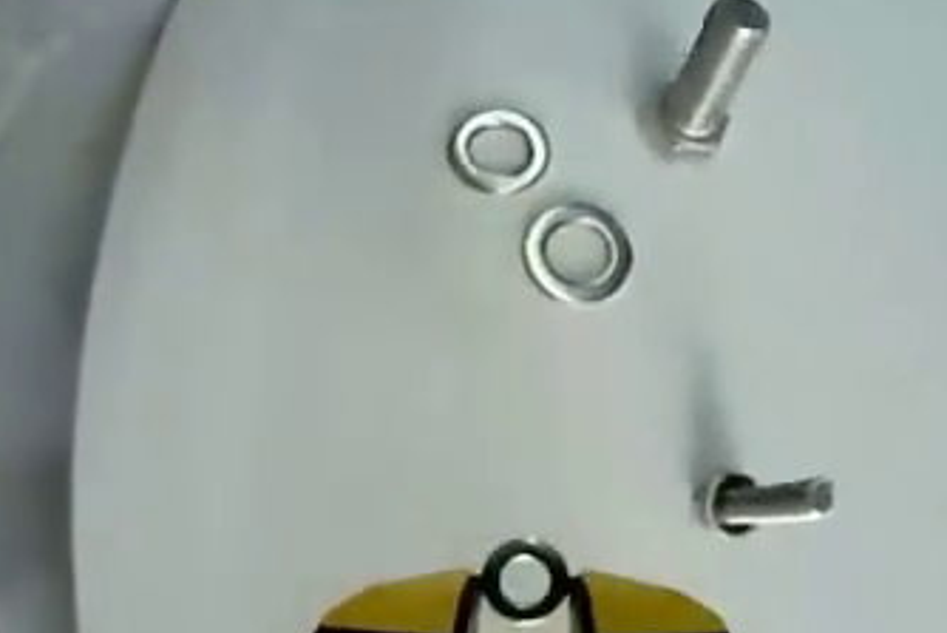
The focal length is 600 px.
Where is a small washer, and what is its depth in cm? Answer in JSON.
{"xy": [497, 117], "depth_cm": 21.1}
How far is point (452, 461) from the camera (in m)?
0.17
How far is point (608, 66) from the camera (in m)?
0.22
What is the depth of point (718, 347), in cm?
18.7
